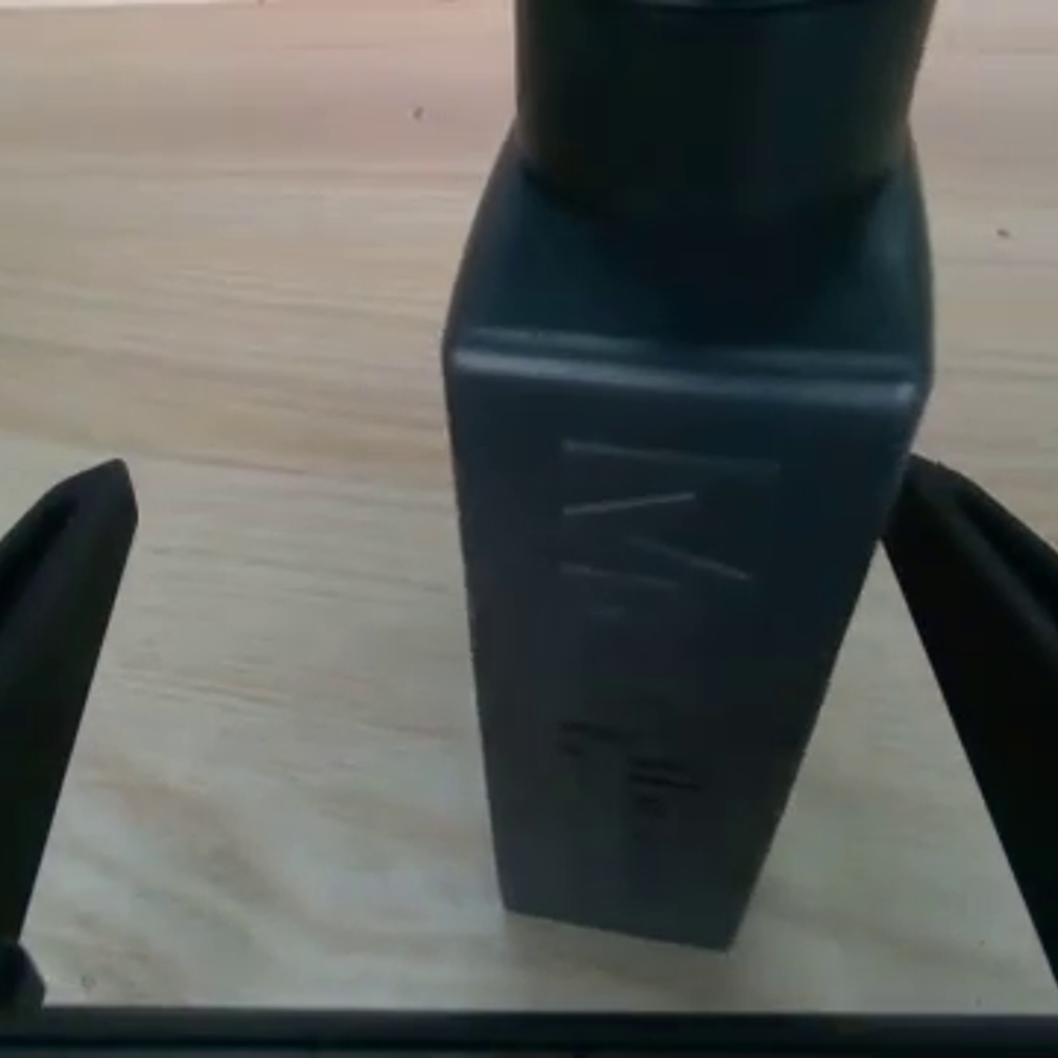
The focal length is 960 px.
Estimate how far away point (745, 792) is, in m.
0.103
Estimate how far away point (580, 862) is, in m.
0.125
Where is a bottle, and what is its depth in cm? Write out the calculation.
Pixel: (689, 327)
Opposite edges: (455, 471), (899, 475)
Size in pixels = sqrt((899 - 455)^2 + (475 - 471)^2) = 444 px
Actual size: about 3.3 cm
Distance = focal length * actual size / size in pixels = 960 * 3.3 / 444 = 7.1 cm
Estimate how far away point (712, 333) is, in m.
0.066
